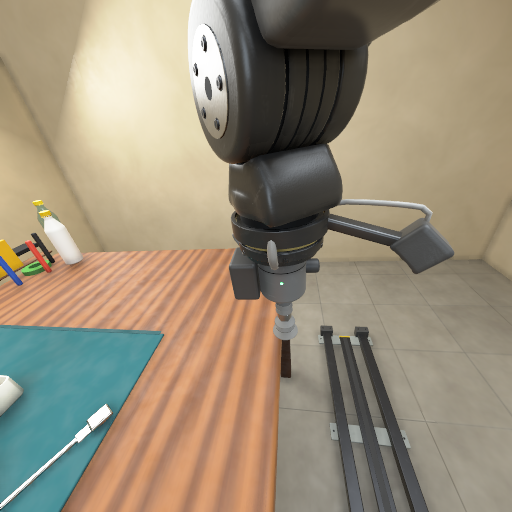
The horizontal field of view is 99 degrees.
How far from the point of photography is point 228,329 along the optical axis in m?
0.526

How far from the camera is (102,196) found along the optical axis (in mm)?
1973

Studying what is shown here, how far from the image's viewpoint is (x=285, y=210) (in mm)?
118

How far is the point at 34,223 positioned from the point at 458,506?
2786mm

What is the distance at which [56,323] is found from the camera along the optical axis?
1.997 feet

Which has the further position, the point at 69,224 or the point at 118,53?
the point at 69,224

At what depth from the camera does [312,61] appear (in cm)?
9.1

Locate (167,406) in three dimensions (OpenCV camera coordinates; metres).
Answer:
(-0.158, 0.269, 0.391)

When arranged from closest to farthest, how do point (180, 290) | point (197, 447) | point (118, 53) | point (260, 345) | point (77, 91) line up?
1. point (197, 447)
2. point (260, 345)
3. point (180, 290)
4. point (118, 53)
5. point (77, 91)

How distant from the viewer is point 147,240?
7.095ft

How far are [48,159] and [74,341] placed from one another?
2041 millimetres

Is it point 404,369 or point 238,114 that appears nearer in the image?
point 238,114

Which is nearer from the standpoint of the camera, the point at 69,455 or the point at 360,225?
the point at 360,225

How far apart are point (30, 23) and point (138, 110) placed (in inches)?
29.77

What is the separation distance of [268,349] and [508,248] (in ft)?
7.014

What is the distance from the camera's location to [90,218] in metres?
2.115

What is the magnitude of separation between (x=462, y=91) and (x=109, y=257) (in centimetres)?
211.4

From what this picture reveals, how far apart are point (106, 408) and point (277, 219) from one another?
1.568ft

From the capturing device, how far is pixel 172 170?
176.6cm

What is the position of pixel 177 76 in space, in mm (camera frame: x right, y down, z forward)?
(-515, -1178, 1437)

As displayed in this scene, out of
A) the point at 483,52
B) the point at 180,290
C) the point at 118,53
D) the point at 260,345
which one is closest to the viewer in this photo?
the point at 260,345

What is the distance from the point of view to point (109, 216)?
2074 millimetres

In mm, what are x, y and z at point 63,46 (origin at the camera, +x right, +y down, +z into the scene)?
(-1260, -1372, 1434)
